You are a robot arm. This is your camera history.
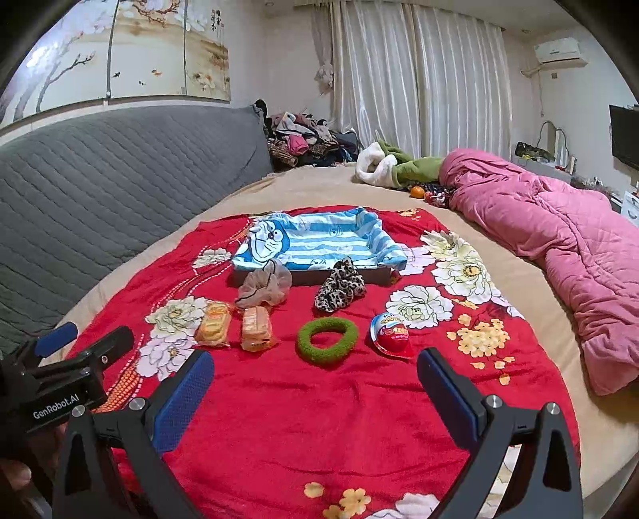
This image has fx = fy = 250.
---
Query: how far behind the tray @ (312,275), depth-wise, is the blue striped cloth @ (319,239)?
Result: 0.168 m
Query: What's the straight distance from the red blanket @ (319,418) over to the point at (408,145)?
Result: 2.798 m
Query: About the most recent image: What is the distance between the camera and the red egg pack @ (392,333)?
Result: 0.288 m
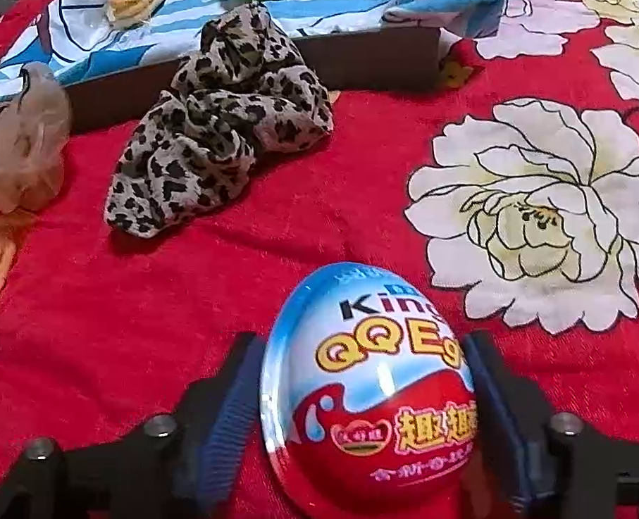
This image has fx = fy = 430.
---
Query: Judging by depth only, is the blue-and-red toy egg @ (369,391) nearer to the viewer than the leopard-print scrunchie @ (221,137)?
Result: Yes
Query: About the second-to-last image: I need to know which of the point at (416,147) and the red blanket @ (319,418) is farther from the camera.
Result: The point at (416,147)
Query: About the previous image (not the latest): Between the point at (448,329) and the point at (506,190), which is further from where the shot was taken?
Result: The point at (506,190)
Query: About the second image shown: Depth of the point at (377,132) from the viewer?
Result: 0.175 m
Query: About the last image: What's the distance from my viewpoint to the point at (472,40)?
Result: 0.203 m
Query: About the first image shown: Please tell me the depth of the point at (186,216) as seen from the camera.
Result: 0.950 m
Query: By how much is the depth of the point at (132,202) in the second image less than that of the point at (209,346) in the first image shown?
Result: 0.187 m
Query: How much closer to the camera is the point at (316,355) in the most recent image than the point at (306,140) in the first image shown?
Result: 1.763 m
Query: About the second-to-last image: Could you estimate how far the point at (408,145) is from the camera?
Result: 2.278 m
